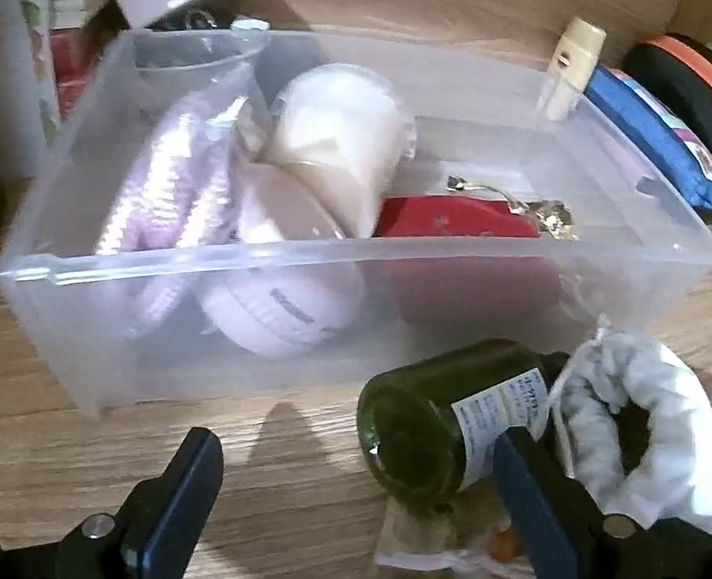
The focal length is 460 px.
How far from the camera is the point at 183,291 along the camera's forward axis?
0.334 feet

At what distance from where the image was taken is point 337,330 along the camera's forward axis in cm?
13.4

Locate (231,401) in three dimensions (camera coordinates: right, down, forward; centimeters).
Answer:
(-4.4, 3.9, 15.4)

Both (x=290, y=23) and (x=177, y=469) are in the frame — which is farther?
(x=290, y=23)

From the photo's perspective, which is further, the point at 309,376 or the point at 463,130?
the point at 463,130

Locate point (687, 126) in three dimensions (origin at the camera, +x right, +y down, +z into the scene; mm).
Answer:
(289, -148, 306)

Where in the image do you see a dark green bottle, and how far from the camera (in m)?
(433, 423), 0.113 m

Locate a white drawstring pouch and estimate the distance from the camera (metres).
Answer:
(649, 423), 0.109 metres

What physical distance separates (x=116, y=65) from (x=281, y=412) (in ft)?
0.515

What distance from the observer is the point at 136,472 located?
5.10 inches

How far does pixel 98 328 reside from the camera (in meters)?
0.103

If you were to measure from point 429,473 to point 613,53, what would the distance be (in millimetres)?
466

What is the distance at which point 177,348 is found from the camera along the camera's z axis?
12.1 centimetres

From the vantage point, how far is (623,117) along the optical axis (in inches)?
12.58

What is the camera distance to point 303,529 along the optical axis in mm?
129

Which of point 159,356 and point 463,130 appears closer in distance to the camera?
point 159,356

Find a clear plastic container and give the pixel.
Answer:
[641,252]

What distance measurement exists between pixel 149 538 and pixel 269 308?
0.065m

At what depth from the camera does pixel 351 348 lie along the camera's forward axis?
145mm
